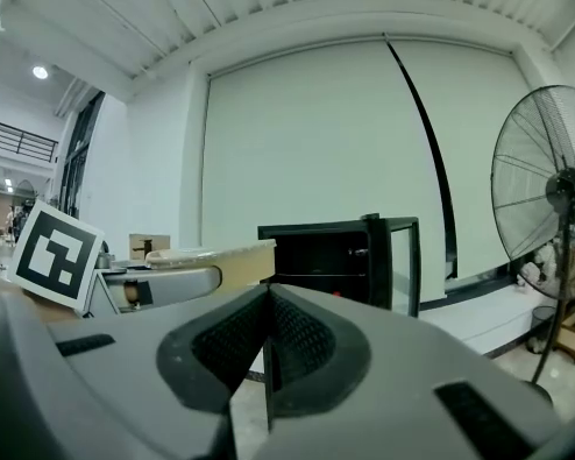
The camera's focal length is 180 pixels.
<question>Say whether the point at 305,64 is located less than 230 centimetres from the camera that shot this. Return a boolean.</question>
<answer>True</answer>
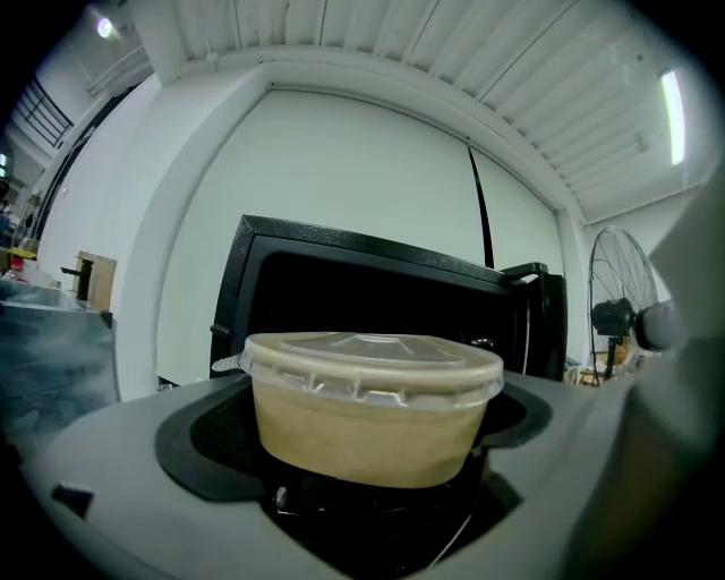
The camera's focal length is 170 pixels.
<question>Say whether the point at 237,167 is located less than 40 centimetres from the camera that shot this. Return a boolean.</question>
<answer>False</answer>
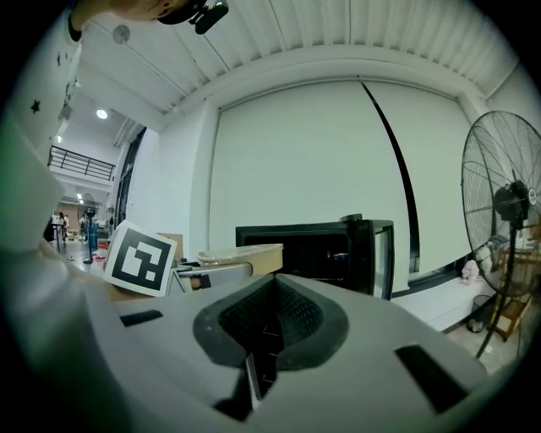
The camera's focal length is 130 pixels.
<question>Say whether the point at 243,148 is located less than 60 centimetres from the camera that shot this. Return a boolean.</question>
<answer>False</answer>
